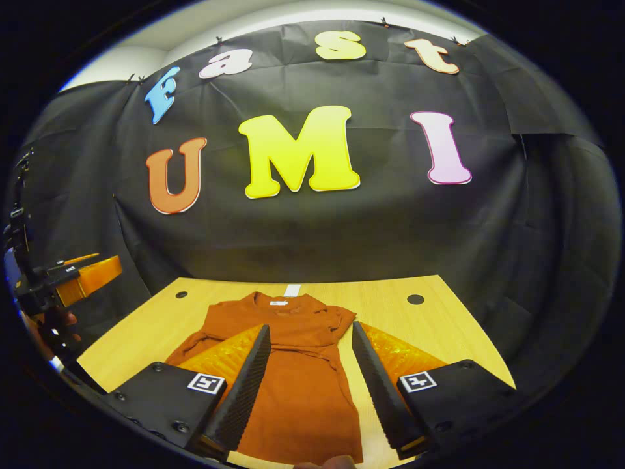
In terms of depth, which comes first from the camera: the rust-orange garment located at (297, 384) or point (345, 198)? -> the rust-orange garment located at (297, 384)
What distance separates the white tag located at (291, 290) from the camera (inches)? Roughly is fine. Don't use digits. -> twenty-eight inches
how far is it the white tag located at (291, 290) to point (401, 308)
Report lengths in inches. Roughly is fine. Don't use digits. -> fifteen inches
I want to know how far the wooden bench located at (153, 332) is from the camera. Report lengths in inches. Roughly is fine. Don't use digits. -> eighteen inches
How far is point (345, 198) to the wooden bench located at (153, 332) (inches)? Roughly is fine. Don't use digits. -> thirty-one inches
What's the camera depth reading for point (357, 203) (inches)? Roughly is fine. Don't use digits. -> twenty-five inches
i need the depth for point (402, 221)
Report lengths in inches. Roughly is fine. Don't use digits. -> twenty-five inches
